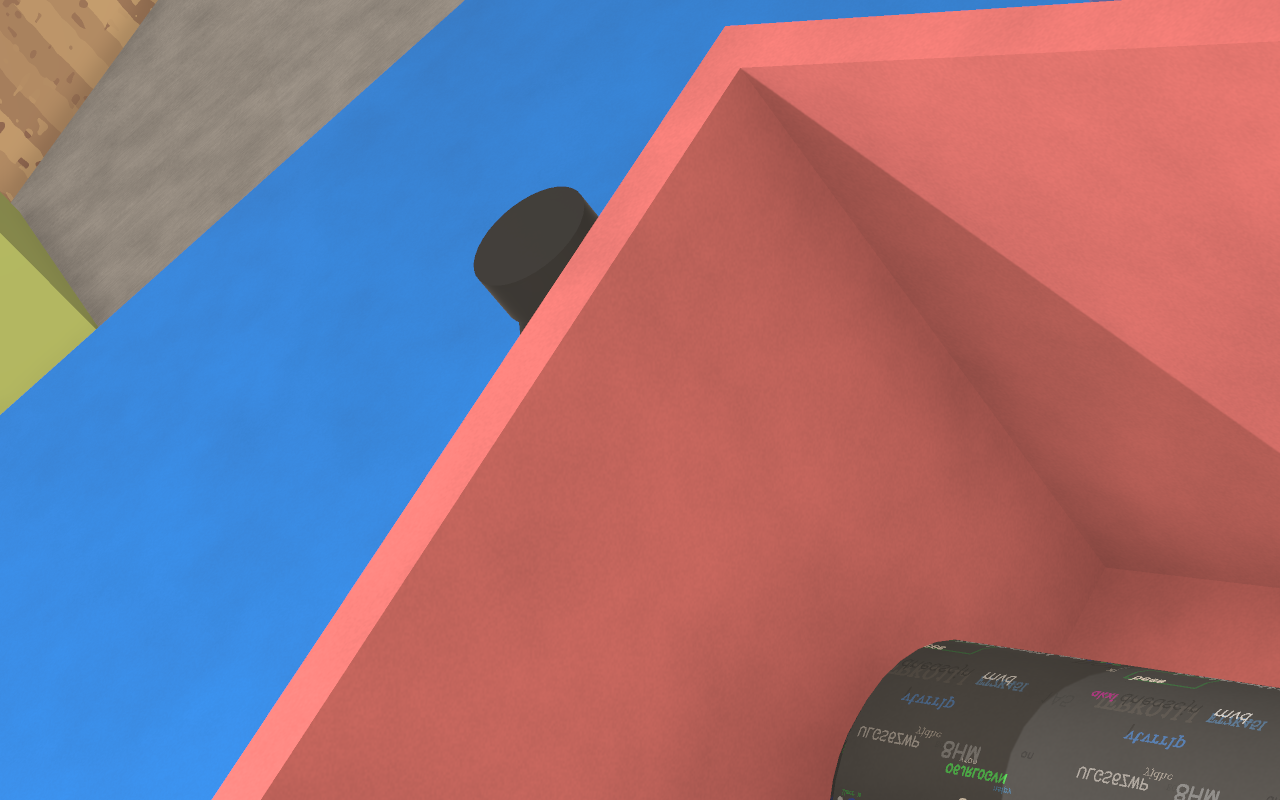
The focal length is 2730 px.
Which is the closer of the two, the surface at <74, 373> or the surface at <1033, 660>?
Answer:
surface at <1033, 660>
Which is the closer of the two, the surface at <1233, 6> or the surface at <1062, 643>?
Answer:
surface at <1233, 6>
Which is the closer of the two, the surface at <330, 133> or the surface at <1165, 127>?
Answer:
surface at <1165, 127>
